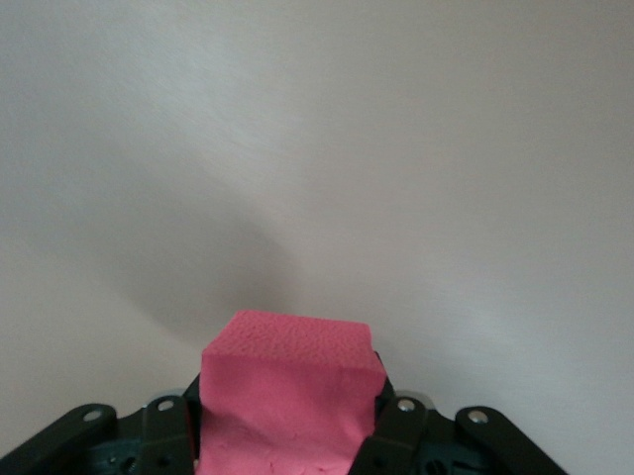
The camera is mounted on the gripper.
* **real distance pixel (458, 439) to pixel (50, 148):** 262 millimetres.
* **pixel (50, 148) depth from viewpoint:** 230 millimetres.
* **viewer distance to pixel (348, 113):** 238 millimetres.
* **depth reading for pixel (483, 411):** 108 millimetres.
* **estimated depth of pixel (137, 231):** 236 millimetres.
